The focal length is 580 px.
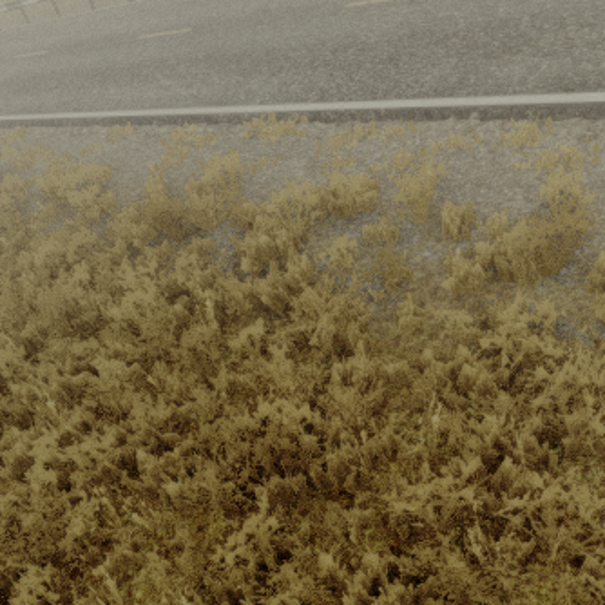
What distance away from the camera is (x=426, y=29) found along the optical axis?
409 inches

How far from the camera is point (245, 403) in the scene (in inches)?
213

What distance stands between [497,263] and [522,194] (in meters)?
1.39

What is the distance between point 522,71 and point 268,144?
3.42 meters

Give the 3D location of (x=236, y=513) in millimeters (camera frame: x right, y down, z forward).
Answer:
(-554, 1775, 4637)

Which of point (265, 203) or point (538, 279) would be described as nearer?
point (538, 279)

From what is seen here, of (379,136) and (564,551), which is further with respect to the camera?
(379,136)

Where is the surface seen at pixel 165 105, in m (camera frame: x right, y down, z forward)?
(-2.69, -3.67, 11.45)

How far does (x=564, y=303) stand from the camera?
5536 millimetres

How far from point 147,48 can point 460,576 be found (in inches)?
557

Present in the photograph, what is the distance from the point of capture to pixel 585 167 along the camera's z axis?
6.98 meters

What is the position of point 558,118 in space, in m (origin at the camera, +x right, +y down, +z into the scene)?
(2.86, -2.03, 7.79)

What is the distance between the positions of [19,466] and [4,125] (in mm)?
11333

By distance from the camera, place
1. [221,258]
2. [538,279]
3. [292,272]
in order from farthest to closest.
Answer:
1. [221,258]
2. [292,272]
3. [538,279]

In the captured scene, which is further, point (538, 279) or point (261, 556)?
point (538, 279)

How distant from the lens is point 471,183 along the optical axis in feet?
23.8

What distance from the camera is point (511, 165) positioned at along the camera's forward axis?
7.35 meters

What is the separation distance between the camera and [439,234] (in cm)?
667

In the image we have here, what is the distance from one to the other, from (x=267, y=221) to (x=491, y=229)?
2.34 meters

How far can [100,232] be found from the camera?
8.68 meters

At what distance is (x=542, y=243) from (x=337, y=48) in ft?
22.5

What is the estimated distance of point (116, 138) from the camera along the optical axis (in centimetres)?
1127

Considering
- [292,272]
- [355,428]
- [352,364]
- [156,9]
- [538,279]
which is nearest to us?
[355,428]
